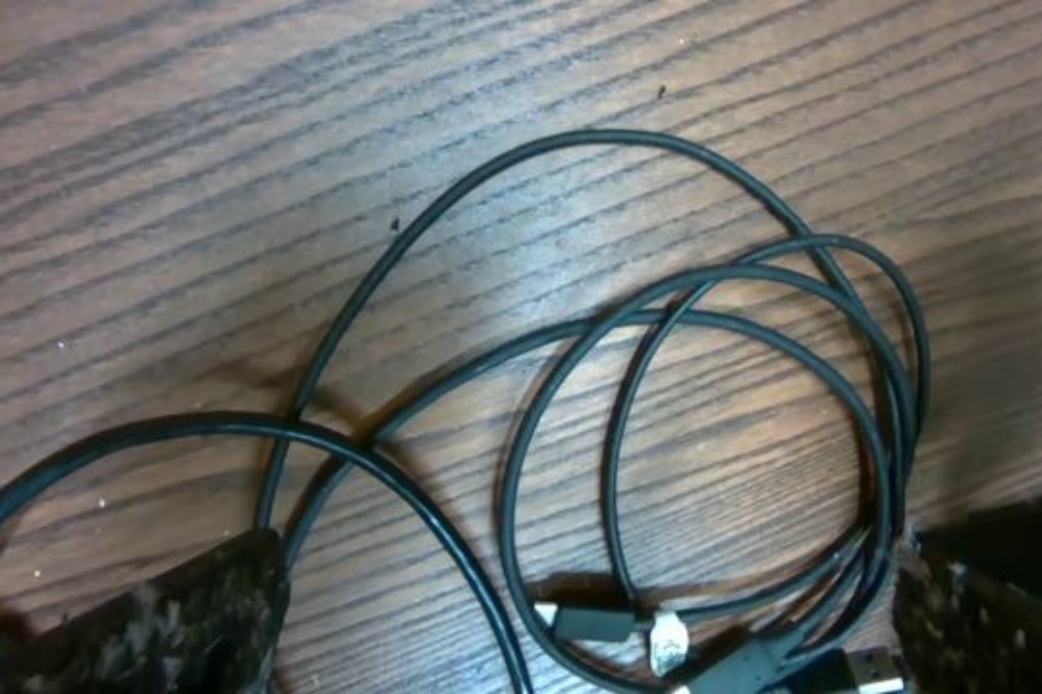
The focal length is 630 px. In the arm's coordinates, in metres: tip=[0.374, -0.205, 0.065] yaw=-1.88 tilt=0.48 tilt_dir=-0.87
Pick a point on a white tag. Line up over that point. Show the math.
White tag: at (668, 635)
Going straight down, the gripper lands at: (524, 463)
Error right in the image ≈ 0.042 m
Error up in the image ≈ -0.053 m
Image right, in the arm's axes = (cos(yaw), sin(yaw)) = (cos(-1.88), sin(-1.88)) = (-0.304, -0.953)
Image up, in the arm's axes = (-sin(yaw), cos(yaw)) = (0.953, -0.304)
Move = error right × image right + error up × image up = 0.042 × (-0.304, -0.953) + (-0.053) × (0.953, -0.304) = (-0.063, -0.024) m
Goal = tip + move = (0.374, -0.205) + (-0.063, -0.024) = (0.311, -0.229) m
Distance to move = √((-0.063)² + (-0.024)²) = 0.067 m
Lined up before moving (within 0.02 m)? 0.067 ≥ 0.02, so no
